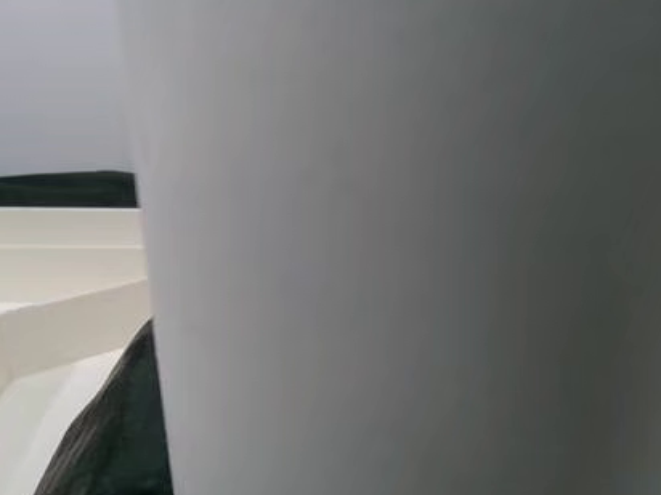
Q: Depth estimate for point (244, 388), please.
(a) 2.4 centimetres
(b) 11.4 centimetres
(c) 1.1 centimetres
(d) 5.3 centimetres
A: (d) 5.3 centimetres
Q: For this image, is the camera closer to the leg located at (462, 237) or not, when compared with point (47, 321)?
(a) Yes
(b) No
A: (a) Yes
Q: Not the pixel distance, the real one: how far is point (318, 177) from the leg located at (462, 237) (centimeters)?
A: 1.1 centimetres
